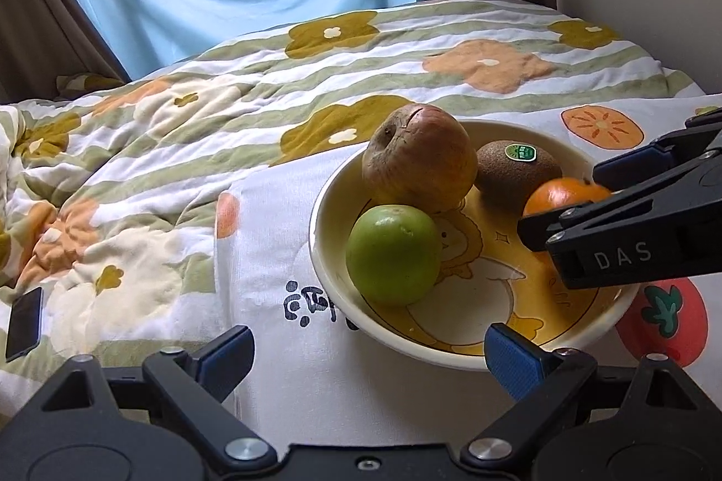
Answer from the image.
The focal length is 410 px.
<question>To have a horizontal scan of the image reach the phone only after the green fruit at (392, 251), should it begin at the left or right edge?</question>
<answer>right</answer>
<question>In the OpenGL convention, where the camera looks down the negative z axis, which object has a z value nearer to zero, the phone or the kiwi?</question>
<answer>the kiwi</answer>
<question>In this photo, which way should my eyes move to go from the green fruit at (392, 251) to the phone, left or right?</question>
<answer>left</answer>
<question>To slide the kiwi away from the centre of the photo, which side of it should you push on, left or right?</question>
<answer>left</answer>
<question>If the photo were flipped horizontally, which side would the kiwi be on, right or left?</question>
<answer>left</answer>
